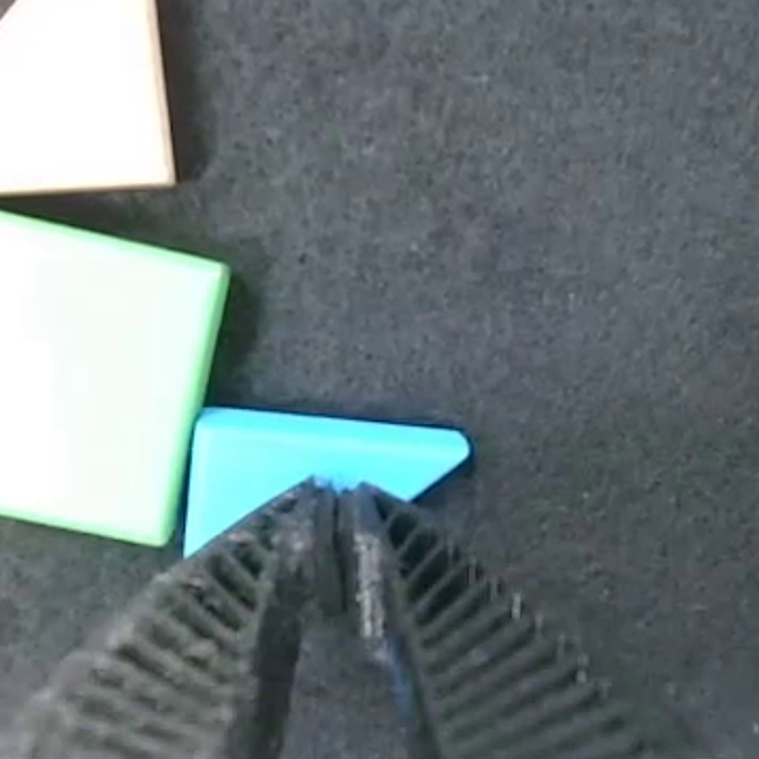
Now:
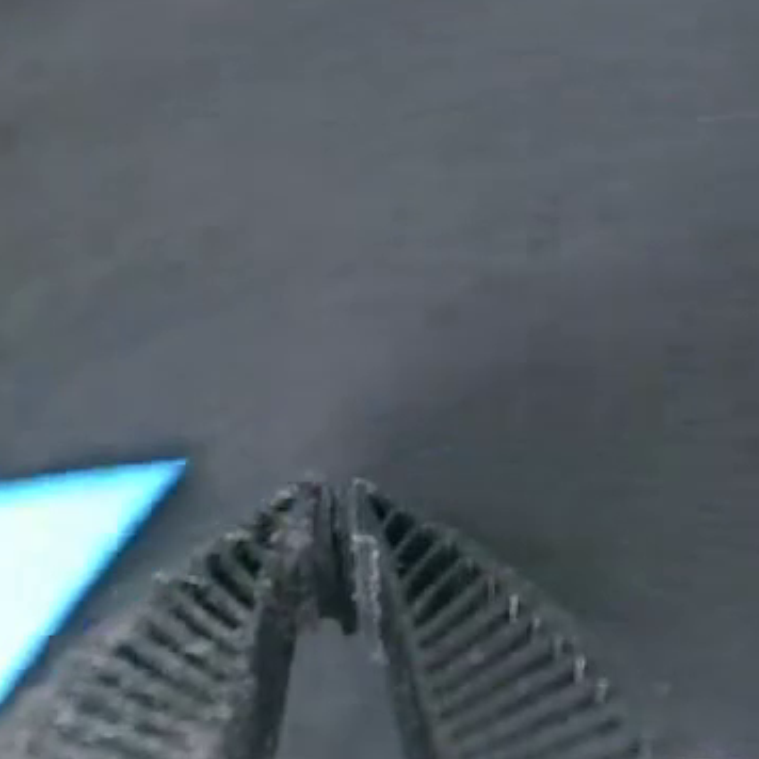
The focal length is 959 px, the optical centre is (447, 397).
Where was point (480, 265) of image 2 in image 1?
out of view
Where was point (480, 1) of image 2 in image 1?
out of view
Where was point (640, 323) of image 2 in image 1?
out of view
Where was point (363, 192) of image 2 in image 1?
[729, 208]
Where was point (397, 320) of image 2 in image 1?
[722, 343]
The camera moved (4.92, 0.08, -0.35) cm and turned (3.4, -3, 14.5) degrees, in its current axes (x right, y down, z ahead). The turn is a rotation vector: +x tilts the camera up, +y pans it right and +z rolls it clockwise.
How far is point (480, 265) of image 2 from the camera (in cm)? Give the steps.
Match in image 1: out of view, so can't triangulate
Depth by eye ≈ 13.3 cm
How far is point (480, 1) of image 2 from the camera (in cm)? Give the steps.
Match in image 1: out of view, so can't triangulate
Depth by eye ≈ 13.0 cm
